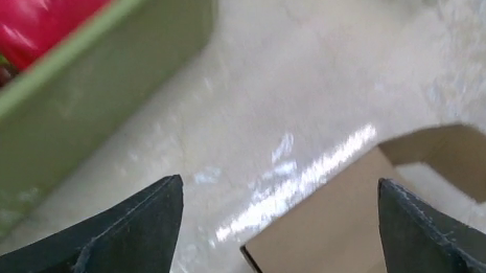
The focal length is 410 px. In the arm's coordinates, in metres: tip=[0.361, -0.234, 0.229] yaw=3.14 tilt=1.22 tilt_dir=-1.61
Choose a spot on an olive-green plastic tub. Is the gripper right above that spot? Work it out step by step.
Olive-green plastic tub: at (38, 129)
Going straight down, the gripper lands at: (267, 226)
Gap right in the image ≈ -0.140 m
Gap up in the image ≈ 0.054 m
Image right, in the arm's axes = (cos(yaw), sin(yaw)) = (cos(3.14), sin(3.14)) = (-1.000, 0.002)
Image up, in the arm's axes = (-sin(yaw), cos(yaw)) = (-0.002, -1.000)
Move = gap right × image right + gap up × image up = -0.140 × (-1.000, 0.002) + 0.054 × (-0.002, -1.000) = (0.140, -0.054) m
Target = tip + move = (0.361, -0.234) + (0.140, -0.054) = (0.501, -0.288) m
Length of the move = √(0.140² + (-0.054)²) = 0.150 m
Lined up (within 0.02 m)? 0.150 ≥ 0.02, so no
